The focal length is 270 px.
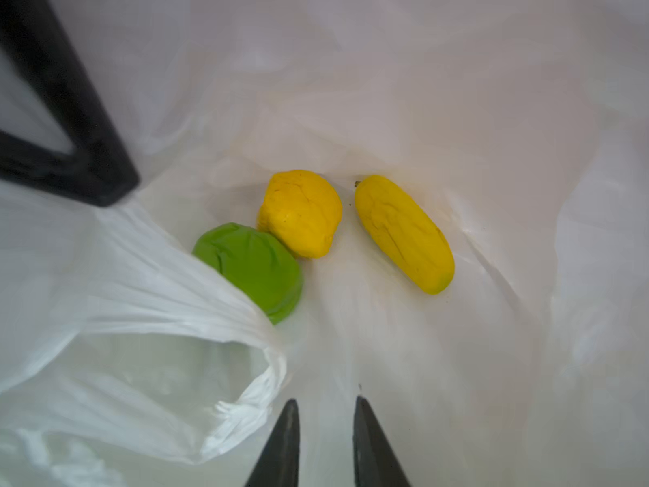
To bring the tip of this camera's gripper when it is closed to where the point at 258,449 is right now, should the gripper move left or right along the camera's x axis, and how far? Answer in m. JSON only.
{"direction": "left", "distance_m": 0.043}

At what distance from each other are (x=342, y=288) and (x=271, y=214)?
0.088 m

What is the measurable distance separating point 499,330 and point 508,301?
35 millimetres

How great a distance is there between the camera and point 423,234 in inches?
9.75

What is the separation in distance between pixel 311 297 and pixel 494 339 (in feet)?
0.569

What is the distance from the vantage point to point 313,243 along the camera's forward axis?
8.63 inches

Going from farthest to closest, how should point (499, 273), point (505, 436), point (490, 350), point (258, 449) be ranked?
point (499, 273) > point (490, 350) > point (505, 436) > point (258, 449)

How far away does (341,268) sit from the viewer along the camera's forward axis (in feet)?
0.831

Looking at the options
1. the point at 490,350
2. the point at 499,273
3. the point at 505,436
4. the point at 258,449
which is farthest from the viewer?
the point at 499,273

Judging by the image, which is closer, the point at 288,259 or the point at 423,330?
the point at 288,259

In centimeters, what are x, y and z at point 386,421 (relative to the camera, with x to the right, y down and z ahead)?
(4.7, 12.5, 19.8)

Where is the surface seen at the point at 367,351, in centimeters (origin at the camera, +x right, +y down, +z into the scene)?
(3.6, 8.4, 22.1)

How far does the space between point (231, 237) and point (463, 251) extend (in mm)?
238

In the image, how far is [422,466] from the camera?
0.187m

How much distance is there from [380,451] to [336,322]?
0.163 meters

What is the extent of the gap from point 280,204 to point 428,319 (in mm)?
162

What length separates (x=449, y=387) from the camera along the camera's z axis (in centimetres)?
21.9

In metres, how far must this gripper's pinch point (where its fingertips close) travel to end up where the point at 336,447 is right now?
0.122

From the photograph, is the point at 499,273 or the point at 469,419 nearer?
the point at 469,419

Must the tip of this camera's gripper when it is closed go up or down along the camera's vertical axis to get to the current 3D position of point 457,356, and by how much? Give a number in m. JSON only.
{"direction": "down", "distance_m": 0.038}

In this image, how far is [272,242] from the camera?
202mm

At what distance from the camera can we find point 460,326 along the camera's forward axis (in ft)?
0.812

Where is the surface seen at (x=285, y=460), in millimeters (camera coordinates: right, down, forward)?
(-9, 49, 63)

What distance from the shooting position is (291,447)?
0.226 feet

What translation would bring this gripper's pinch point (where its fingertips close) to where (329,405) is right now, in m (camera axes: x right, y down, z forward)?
(0.004, 0.057, 0.105)

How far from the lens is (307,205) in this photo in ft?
0.706

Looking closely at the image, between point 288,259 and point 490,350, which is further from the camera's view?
point 490,350
